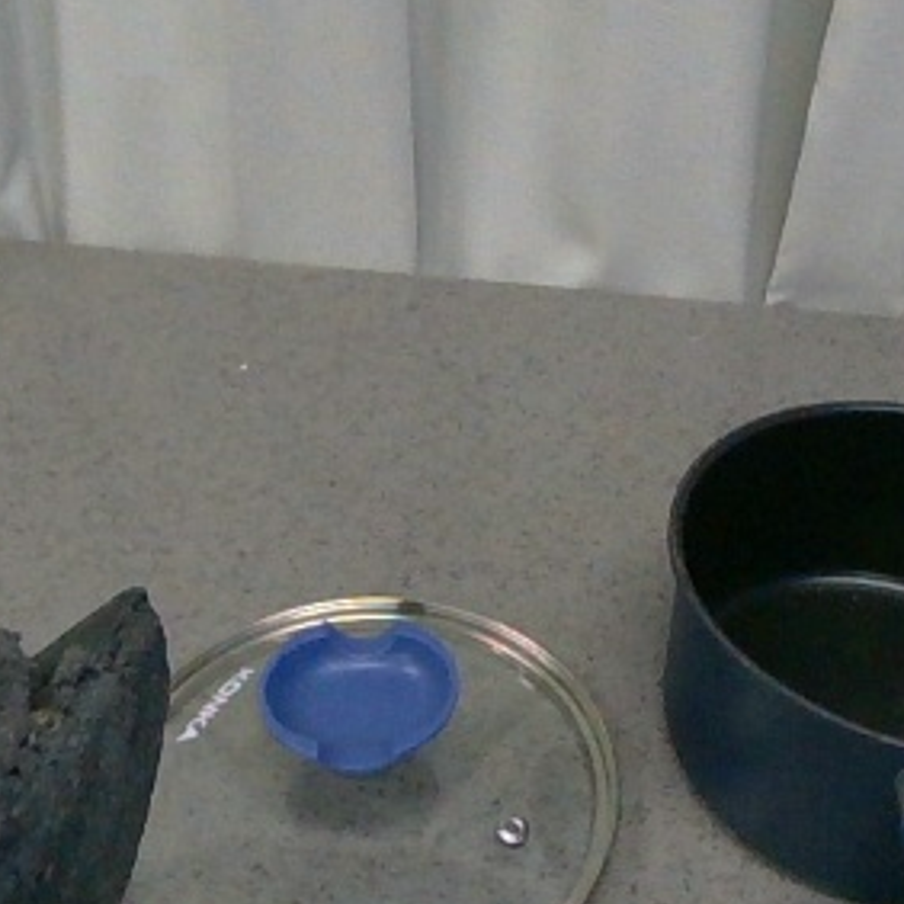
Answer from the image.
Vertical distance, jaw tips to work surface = 27.6 cm
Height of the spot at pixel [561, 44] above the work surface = 14.0 cm
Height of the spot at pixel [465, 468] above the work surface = 0.0 cm
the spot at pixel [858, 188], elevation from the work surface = 7.9 cm
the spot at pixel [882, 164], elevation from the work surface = 9.3 cm
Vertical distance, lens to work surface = 34.7 cm
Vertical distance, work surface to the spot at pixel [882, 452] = 7.1 cm
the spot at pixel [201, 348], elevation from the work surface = 0.0 cm
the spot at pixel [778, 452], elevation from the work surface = 7.5 cm
